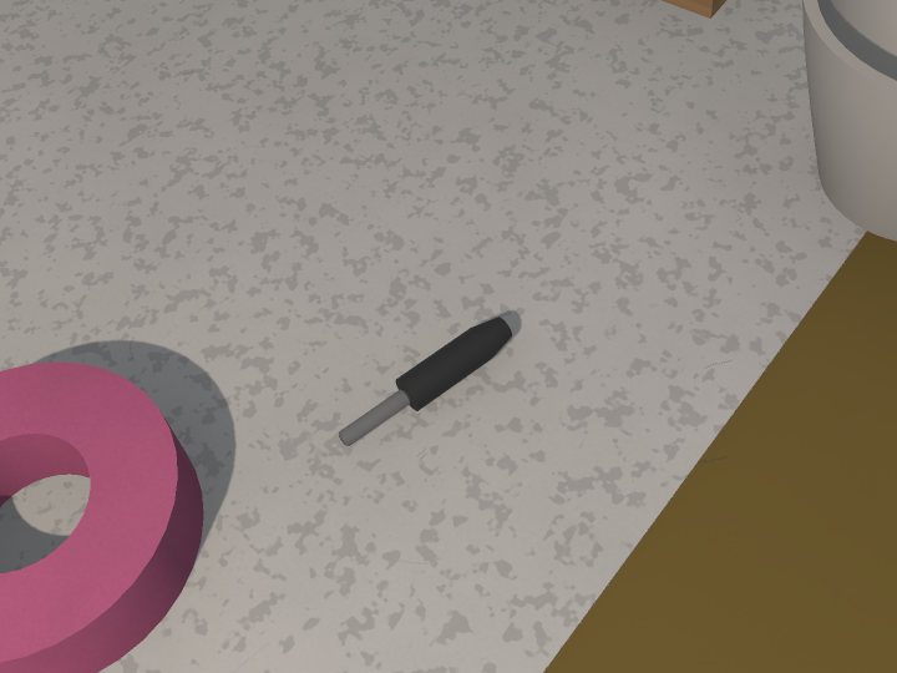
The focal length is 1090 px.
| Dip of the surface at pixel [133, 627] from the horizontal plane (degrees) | 90 |
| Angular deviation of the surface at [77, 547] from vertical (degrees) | 90 |
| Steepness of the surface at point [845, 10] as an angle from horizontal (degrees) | 77 |
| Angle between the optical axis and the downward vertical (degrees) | 35 |
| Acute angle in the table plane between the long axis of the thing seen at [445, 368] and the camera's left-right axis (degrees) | 37 |
